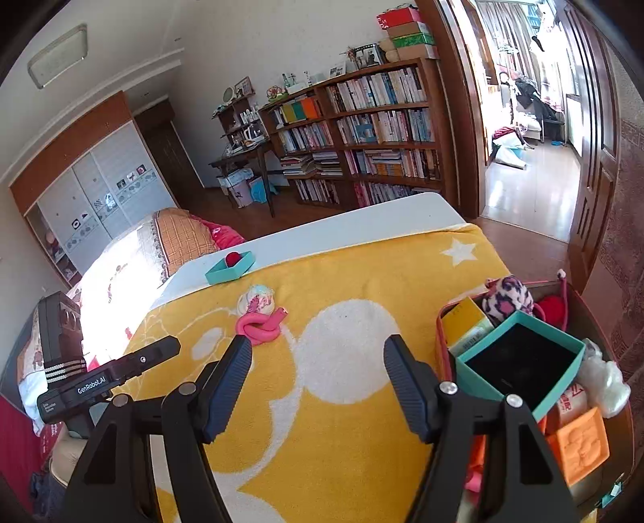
| nearer the camera, the surface at x=242, y=104 or the surface at x=479, y=137 | surface at x=479, y=137 |
| relative depth the surface at x=466, y=144 wrt the surface at x=303, y=293 (m) | 0.7 |
| extra depth of the surface at x=210, y=83 over the surface at x=201, y=242 (m) | 1.1 |
| camera-to-surface at x=396, y=160 distance (m) | 1.5 |
| range the surface at x=210, y=83 to the surface at x=242, y=104 (m) | 1.0 |
